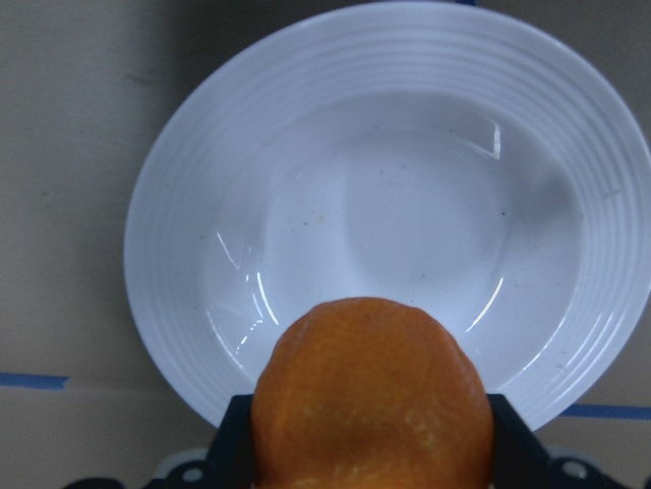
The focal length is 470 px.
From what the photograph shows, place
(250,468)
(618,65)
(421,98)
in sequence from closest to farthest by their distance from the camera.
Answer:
(250,468), (421,98), (618,65)

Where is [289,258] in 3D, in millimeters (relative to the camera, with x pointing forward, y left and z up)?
(228, 19, -6)

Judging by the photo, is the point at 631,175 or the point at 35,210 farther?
the point at 35,210

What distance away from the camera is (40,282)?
0.240 meters

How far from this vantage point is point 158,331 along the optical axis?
21.2 centimetres

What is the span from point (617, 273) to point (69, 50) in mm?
252

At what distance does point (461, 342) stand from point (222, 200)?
0.466 ft

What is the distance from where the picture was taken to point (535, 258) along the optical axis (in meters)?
0.222

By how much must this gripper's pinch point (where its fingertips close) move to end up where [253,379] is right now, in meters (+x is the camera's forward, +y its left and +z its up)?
(0.075, 0.050, -0.009)

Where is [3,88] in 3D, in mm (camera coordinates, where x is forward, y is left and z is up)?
(199, 138, 67)

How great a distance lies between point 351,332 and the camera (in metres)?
0.141

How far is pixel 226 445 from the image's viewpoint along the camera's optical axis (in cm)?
12.1

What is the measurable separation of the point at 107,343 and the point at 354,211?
6.08 inches

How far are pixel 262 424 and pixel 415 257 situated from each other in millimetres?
125

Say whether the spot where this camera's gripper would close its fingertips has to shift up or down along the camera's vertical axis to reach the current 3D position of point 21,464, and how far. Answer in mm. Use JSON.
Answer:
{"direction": "down", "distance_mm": 79}

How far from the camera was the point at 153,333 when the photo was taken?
210 mm

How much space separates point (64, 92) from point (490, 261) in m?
0.207

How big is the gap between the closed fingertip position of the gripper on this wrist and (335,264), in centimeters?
8.7

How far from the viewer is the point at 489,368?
241 millimetres

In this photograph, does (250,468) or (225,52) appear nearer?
(250,468)

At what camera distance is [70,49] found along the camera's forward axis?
0.633 feet

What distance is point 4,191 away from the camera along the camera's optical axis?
0.716ft

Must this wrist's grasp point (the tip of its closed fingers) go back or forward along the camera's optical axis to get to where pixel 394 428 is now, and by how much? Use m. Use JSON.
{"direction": "back", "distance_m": 0.038}

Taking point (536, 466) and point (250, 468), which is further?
point (250, 468)

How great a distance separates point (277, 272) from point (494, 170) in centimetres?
11.0

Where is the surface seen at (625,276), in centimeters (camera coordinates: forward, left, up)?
(20.8, -13.1, -1.3)

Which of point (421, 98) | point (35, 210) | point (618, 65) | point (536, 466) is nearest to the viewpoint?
point (536, 466)
